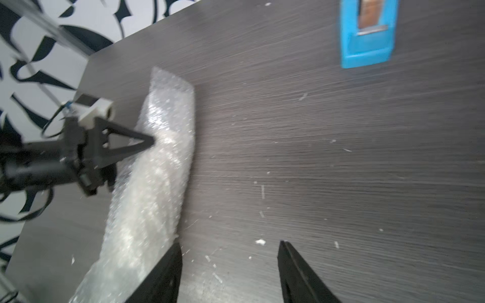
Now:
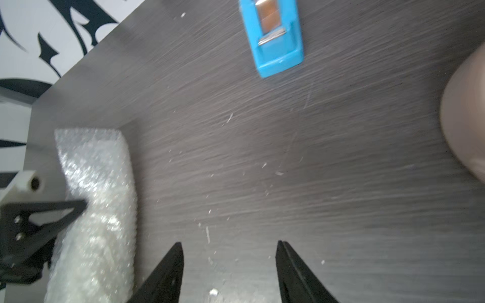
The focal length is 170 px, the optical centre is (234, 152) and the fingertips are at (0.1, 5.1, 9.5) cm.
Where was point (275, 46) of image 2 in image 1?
[369, 40]
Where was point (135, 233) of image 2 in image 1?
[188, 179]
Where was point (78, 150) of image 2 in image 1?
[164, 90]
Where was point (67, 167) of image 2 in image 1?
[153, 101]
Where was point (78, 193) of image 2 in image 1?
[152, 128]
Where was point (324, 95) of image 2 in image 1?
[404, 91]
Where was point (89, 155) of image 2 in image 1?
[171, 97]
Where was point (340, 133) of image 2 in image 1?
[417, 125]
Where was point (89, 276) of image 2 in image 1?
[152, 199]
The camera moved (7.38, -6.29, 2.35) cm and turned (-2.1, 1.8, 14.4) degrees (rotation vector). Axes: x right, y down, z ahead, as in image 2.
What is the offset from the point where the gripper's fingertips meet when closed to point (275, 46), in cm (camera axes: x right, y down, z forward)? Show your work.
In image 1: (369, 40)
Lens distortion: small
Corrected for the turn = (369, 40) rotated by (2.1, -1.8, -14.4) degrees = (331, 3)
Parallax in x = 331 - 275 = 56 px
Pixels from centre = 331 - 234 = 97 px
Depth = (focal length × move right - pixels from centre × move ahead) / parallax = (170 × 7.38 - 97 × 2.35) / 56 = (1254.6 - 227.95) / 56 = 1026.65 / 56 = 18.3 cm
Right of the camera ≈ 4.4 cm
Down from the camera ≈ -10.7 cm
Offset = (right, down, depth) - fingertips = (4.4, -10.7, 18.3) - (0.1, 5.1, 9.5) = (4.3, -15.8, 8.8) cm
Would closing now pinch that exact spot? no
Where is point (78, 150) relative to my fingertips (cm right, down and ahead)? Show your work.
In image 1: (164, 90)
Lens distortion: small
Corrected for the turn = (164, 90) rotated by (2.1, -1.8, -14.4) degrees = (142, 103)
Parallax in x = 142 - 78 = 64 px
Pixels from centre = 142 - 234 = -92 px
Depth = (focal length × move right - pixels from centre × move ahead) / parallax = (170 × 7.38 - (-92) × 2.35) / 64 = (1254.6 - (-216.2)) / 64 = 1470.8 / 64 = 23.0 cm
Right of the camera = (x - centre x) × depth / focal length = (78 - 234) × 23.0 / 170 = -21.1 cm
Down from the camera = (y - centre y) × depth / focal length = (150 - 152) × 23.0 / 170 = -0.3 cm
Offset = (right, down, depth) - fingertips = (-21.1, -0.3, 23.0) - (0.1, 5.1, 9.5) = (-21.2, -5.4, 13.5) cm
Would closing now pinch that exact spot? no
